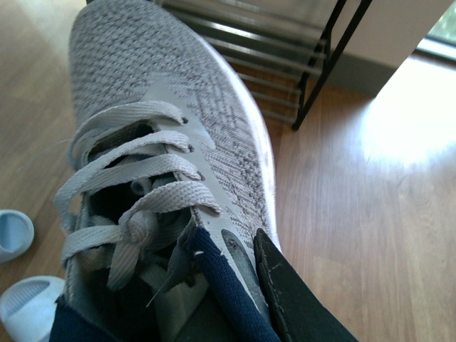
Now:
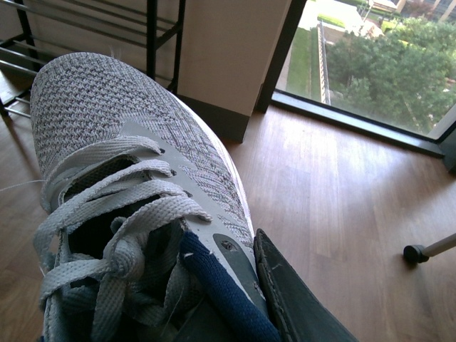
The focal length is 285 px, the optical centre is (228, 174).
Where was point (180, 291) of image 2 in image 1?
on the gripper
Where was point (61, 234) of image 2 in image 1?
on the gripper
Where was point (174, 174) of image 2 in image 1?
moved
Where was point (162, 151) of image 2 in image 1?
moved
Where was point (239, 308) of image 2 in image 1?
on the gripper
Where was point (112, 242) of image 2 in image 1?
on the gripper
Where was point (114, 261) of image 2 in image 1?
on the gripper
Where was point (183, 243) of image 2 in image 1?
on the gripper
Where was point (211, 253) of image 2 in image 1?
on the gripper
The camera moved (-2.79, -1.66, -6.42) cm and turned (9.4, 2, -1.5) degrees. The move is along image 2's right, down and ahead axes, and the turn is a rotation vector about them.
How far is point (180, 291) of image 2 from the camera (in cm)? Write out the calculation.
Same point in image 1: it moves with the camera, so can't triangulate
Estimated depth ≈ 8.1 cm
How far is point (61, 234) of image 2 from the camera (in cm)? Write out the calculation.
Same point in image 1: it moves with the camera, so can't triangulate
Estimated depth ≈ 9.5 cm
